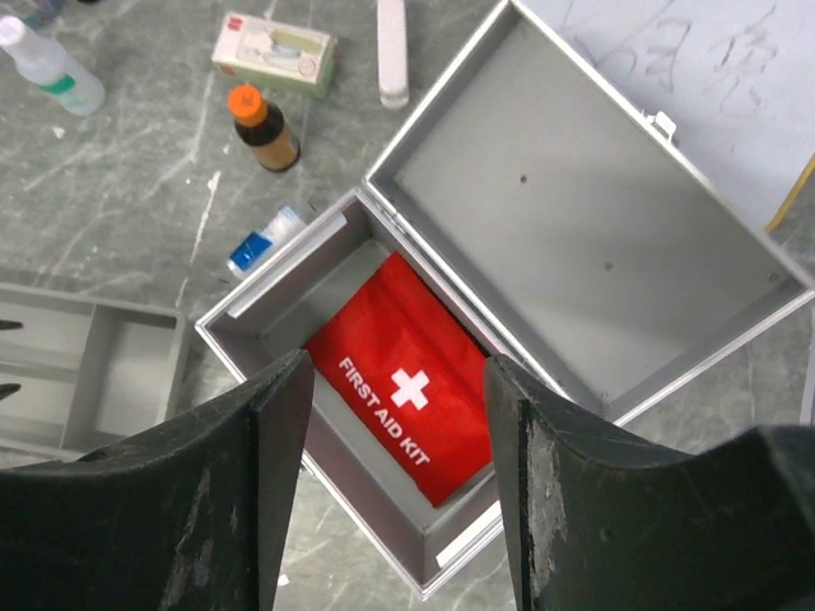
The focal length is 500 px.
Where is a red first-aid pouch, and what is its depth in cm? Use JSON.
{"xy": [395, 353], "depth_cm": 42.1}
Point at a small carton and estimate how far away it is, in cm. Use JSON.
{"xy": [270, 54], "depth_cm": 48.4}
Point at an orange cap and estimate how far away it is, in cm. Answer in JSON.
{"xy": [247, 105], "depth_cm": 41.0}
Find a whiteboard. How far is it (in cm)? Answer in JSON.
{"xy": [726, 66], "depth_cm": 40.9}
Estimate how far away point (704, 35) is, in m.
0.40
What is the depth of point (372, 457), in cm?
45.8
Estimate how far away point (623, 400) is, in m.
0.35
